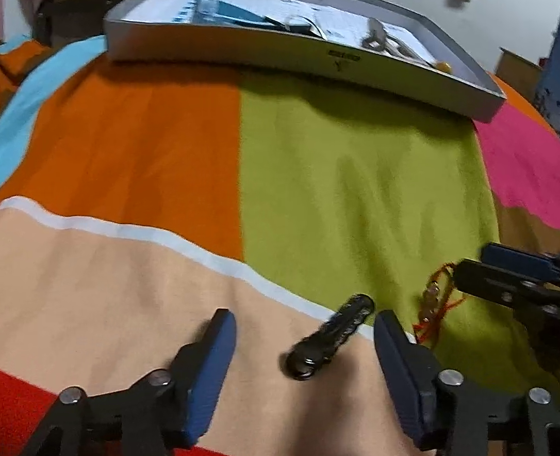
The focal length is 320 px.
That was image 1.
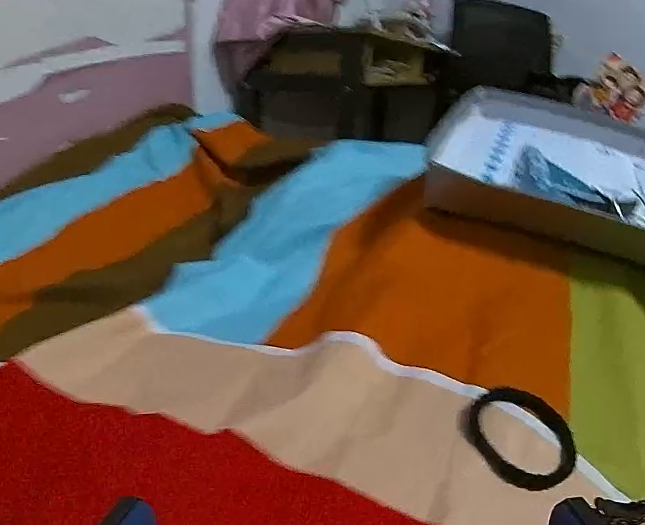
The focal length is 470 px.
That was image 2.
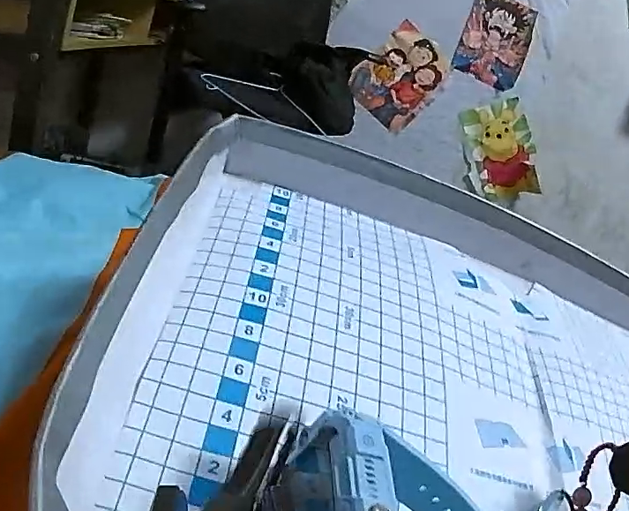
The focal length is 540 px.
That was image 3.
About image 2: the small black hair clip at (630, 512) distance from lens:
164mm
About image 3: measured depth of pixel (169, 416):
159mm
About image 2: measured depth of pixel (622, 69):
1671mm
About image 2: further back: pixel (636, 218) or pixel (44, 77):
Pixel (44, 77)
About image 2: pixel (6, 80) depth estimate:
642mm
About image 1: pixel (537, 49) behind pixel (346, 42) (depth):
1397mm
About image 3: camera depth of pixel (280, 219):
271mm
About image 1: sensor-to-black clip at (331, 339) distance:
127mm
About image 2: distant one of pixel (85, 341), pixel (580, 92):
Pixel (580, 92)
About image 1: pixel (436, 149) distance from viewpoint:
232mm
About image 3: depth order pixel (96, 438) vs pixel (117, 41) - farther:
Pixel (117, 41)
